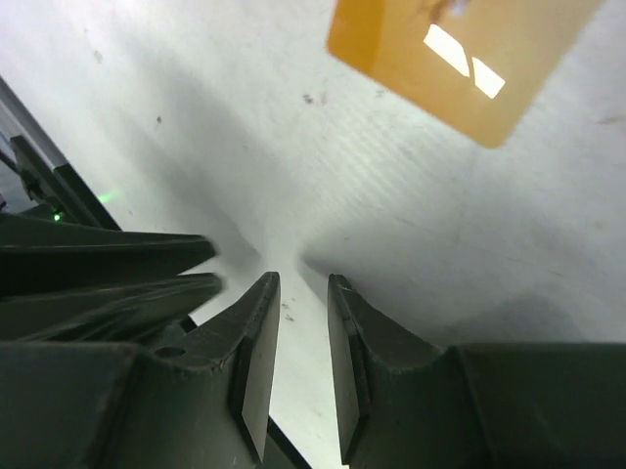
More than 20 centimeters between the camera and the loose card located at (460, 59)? No.
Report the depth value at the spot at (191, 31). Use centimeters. 14.2 centimeters or so.
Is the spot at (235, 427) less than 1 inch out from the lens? No.
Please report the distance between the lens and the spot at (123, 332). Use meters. Maybe 0.158 meters.
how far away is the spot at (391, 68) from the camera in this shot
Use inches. It's 3.9 inches away.
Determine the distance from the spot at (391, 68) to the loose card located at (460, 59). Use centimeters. Around 1.8 centimeters.
